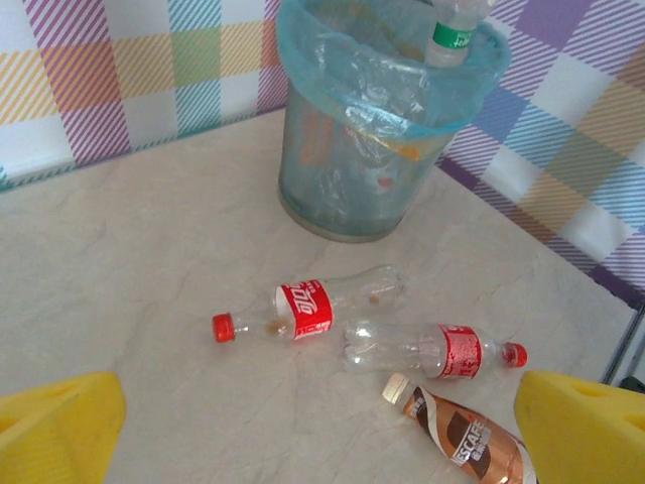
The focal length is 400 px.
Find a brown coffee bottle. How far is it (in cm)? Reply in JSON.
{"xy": [464, 444], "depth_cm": 38.3}
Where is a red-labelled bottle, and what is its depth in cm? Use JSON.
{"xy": [307, 308], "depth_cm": 44.0}
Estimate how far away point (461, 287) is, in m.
0.58
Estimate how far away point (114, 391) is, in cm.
8.9
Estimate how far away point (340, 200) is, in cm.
54.8
